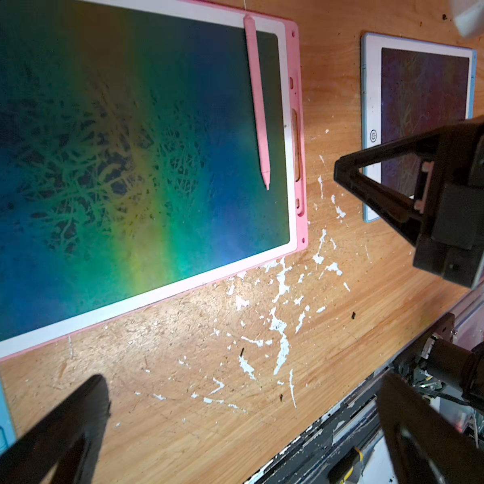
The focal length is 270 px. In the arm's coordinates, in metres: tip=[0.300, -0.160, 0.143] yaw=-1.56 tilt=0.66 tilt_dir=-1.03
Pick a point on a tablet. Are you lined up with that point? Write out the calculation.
Tablet: pixel (57, 167)
Going straight down, the gripper lands at: (148, 288)
Offset right in the picture ≈ -0.046 m
Offset up in the picture ≈ 0.078 m
Picture right, in the arm's axes = (cos(yaw), sin(yaw)) = (cos(-1.56), sin(-1.56)) = (0.011, -1.000)
Picture up, in the arm's axes = (-sin(yaw), cos(yaw)) = (1.000, 0.011)
Move = offset right × picture right + offset up × picture up = -0.046 × (0.011, -1.000) + 0.078 × (1.000, 0.011) = (0.077, 0.047) m
New position = tip + move = (0.300, -0.160) + (0.077, 0.047) = (0.377, -0.113) m
Length of the move = √(0.077² + 0.047²) = 0.090 m
Lined up (within 0.02 m)? 0.090 ≥ 0.02, so no
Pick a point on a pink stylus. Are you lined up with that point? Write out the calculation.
Pink stylus: pixel (251, 36)
Going straight down, the gripper lands at: (148, 288)
Offset right in the picture ≈ 0.087 m
Offset up in the picture ≈ 0.175 m
Picture right, in the arm's axes = (cos(yaw), sin(yaw)) = (cos(-1.56), sin(-1.56)) = (0.011, -1.000)
Picture up, in the arm's axes = (-sin(yaw), cos(yaw)) = (1.000, 0.011)
Move = offset right × picture right + offset up × picture up = 0.087 × (0.011, -1.000) + 0.175 × (1.000, 0.011) = (0.176, -0.085) m
New position = tip + move = (0.300, -0.160) + (0.176, -0.085) = (0.476, -0.245) m
Length of the move = √(0.176² + (-0.085)²) = 0.195 m
Lined up (within 0.02 m)? 0.195 ≥ 0.02, so no
